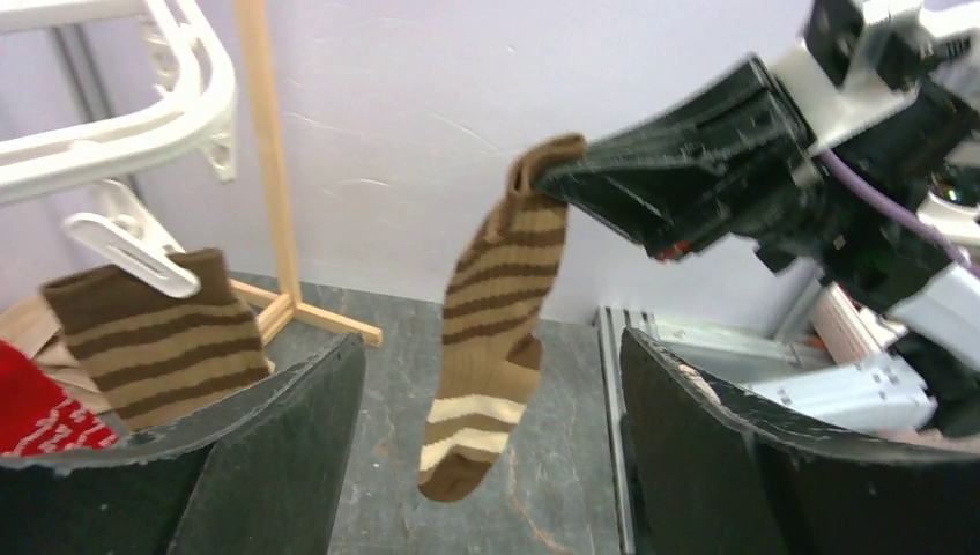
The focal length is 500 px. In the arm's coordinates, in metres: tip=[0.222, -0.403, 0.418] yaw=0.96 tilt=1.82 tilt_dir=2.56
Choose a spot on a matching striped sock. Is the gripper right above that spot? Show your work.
Matching striped sock: at (151, 335)
Where the gripper would land: below the image
Error right in the image ≈ -0.154 m
Error up in the image ≈ 0.063 m
Image right, in the arm's axes = (cos(yaw), sin(yaw)) = (cos(0.96), sin(0.96)) = (0.574, 0.819)
Image up, in the arm's axes = (-sin(yaw), cos(yaw)) = (-0.819, 0.574)
Move = error right × image right + error up × image up = -0.154 × (0.574, 0.819) + 0.063 × (-0.819, 0.574) = (-0.140, -0.090) m
Target = tip + move = (0.222, -0.403) + (-0.140, -0.090) = (0.082, -0.493) m
Length of the move = √((-0.140)² + (-0.090)²) = 0.166 m
Lined up (within 0.02 m)? 0.166 ≥ 0.02, so no
